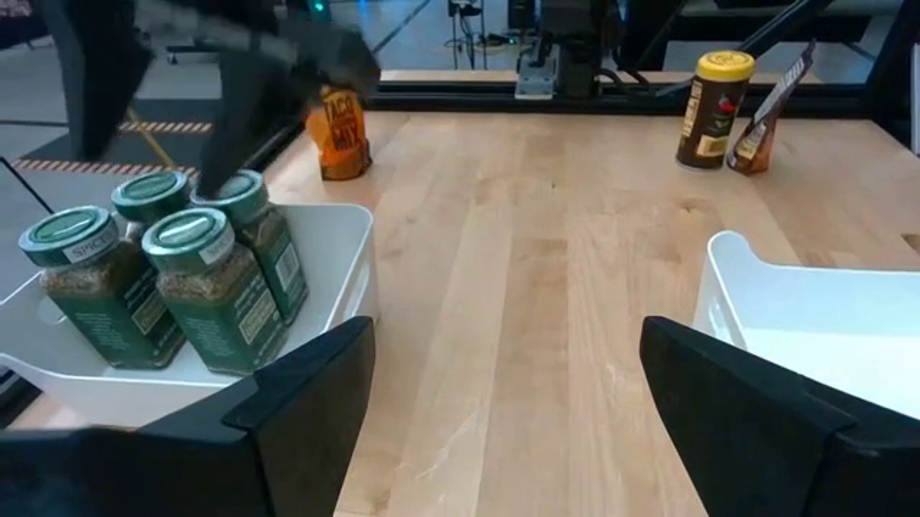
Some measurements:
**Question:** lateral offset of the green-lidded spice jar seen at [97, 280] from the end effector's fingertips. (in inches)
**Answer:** Left: 8.8 inches

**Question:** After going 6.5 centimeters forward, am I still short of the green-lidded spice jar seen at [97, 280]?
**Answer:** Yes

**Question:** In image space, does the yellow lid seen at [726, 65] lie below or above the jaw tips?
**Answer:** Above

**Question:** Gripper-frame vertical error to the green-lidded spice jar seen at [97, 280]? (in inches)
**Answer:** Down: 1.8 inches

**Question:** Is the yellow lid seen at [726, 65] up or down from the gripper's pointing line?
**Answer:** Up

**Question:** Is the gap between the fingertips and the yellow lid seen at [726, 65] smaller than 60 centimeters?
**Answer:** Yes

